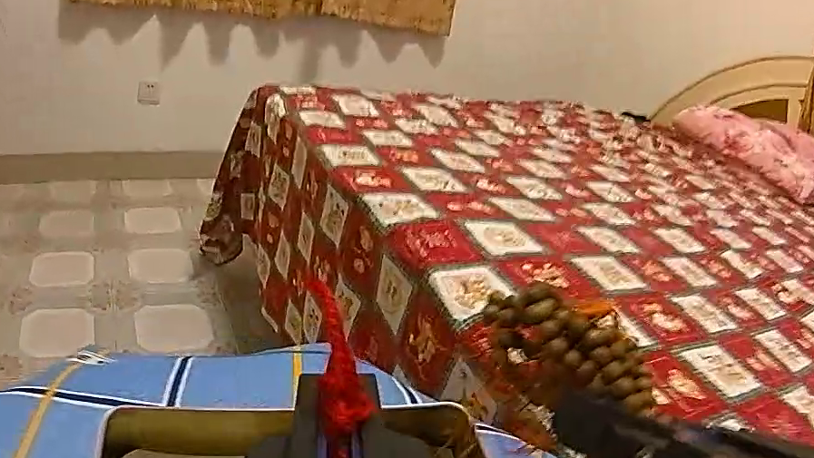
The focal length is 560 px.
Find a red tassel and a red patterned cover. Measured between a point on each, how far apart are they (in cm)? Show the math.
Red tassel: pixel (347, 405), depth ≈ 10.6 cm
Red patterned cover: pixel (760, 307), depth ≈ 62.1 cm
Difference across the image ≈ 61.3 cm
Depth difference = 62.1 - 10.6 = 51.5 cm
Distance = √(difference across the image² + depth difference²) = √(61.3² + 51.5²) = 80.1 cm
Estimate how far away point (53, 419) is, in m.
0.298
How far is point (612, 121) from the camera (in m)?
1.628
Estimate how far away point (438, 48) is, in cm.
225.7
